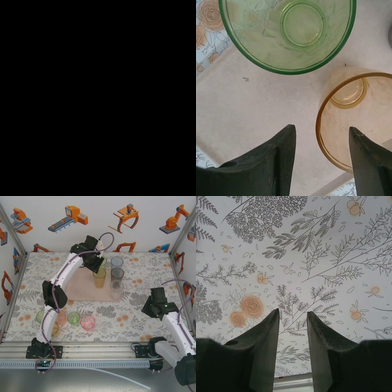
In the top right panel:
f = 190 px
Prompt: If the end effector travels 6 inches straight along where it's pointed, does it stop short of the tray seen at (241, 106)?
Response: no

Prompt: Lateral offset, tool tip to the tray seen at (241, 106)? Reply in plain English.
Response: Should be 4.7 inches left.

